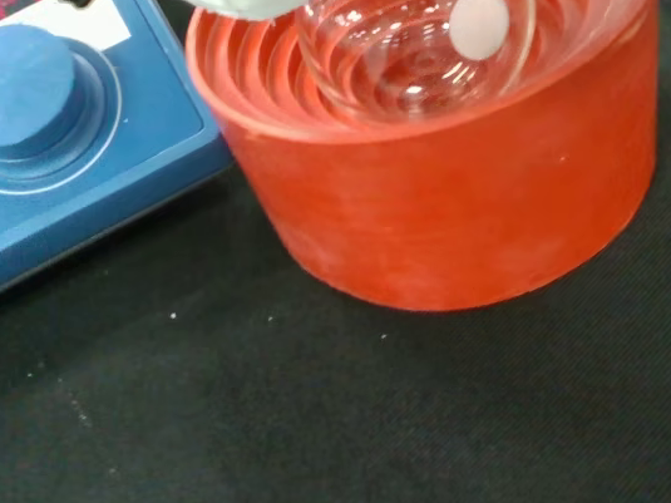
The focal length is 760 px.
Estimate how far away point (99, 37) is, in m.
0.186
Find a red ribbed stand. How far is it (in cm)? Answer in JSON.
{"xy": [459, 210], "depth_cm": 13.5}
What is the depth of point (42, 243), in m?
0.173
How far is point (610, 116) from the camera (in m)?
0.136
